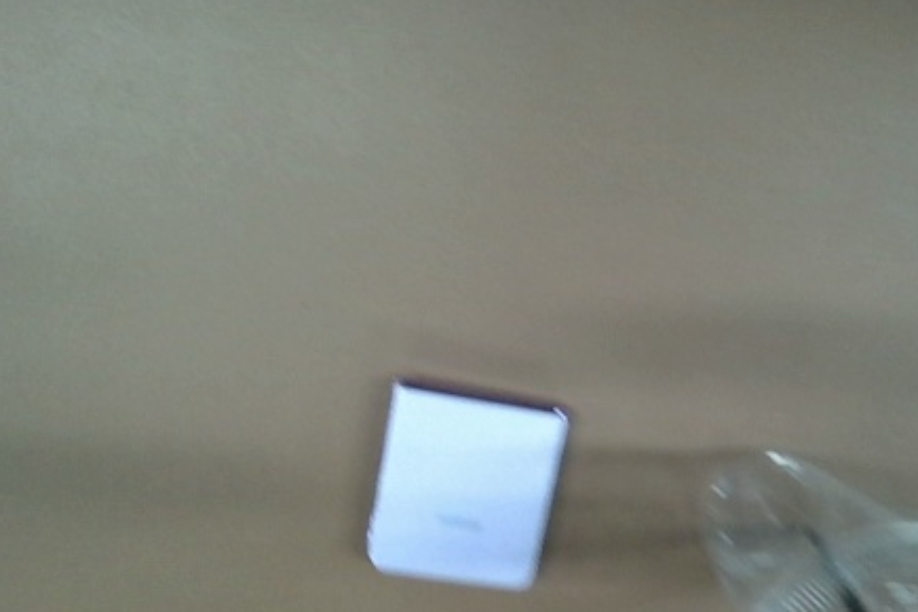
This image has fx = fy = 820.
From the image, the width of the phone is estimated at 7.9 cm.
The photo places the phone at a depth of 36.9 cm.
